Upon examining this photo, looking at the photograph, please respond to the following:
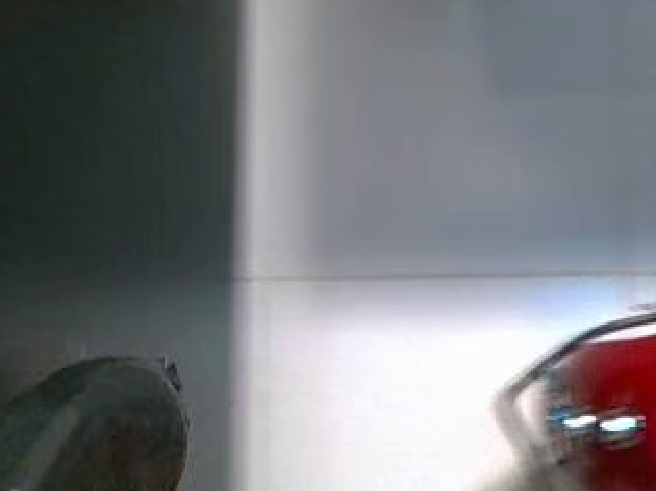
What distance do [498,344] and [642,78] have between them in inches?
9.71

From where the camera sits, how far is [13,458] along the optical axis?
7.1cm

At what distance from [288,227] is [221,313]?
3.69 inches

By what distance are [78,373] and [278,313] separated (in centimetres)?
59.3

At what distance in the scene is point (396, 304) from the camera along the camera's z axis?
0.67 m

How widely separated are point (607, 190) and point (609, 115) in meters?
0.06

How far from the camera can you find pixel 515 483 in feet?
2.06

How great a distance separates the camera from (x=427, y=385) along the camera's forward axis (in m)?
0.65

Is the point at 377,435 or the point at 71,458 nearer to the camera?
the point at 71,458

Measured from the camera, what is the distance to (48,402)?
0.08 metres

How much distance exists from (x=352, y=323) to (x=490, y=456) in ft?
0.49

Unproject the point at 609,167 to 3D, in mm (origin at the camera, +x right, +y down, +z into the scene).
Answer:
(225, -62, 665)

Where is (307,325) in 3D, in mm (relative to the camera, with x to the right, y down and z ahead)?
(-15, 65, 672)

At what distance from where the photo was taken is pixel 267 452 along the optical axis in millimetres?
658

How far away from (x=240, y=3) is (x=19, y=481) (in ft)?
2.21

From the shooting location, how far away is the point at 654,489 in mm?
413

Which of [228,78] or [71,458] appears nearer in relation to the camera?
[71,458]

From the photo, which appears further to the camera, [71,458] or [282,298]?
[282,298]

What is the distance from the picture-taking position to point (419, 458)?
25.26 inches

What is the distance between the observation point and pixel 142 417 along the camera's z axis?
0.09 metres

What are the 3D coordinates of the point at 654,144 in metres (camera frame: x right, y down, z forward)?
(0.262, -0.080, 0.665)
